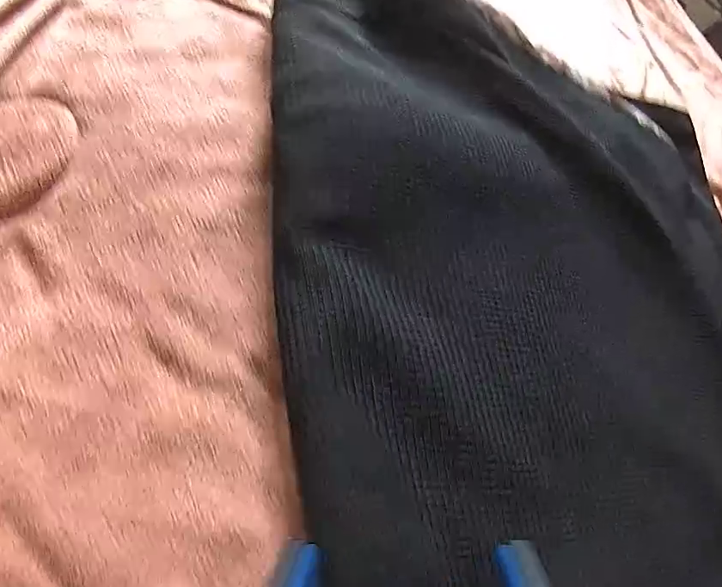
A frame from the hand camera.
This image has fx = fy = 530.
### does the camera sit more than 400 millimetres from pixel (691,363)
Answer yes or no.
No.

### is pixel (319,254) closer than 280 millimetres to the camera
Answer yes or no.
Yes.

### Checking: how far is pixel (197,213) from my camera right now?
~155 millimetres.

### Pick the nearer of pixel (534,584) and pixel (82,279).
Pixel (534,584).

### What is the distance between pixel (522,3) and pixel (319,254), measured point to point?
~321 millimetres.

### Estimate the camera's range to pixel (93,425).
~117 millimetres.

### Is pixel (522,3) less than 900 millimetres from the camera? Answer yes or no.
Yes.

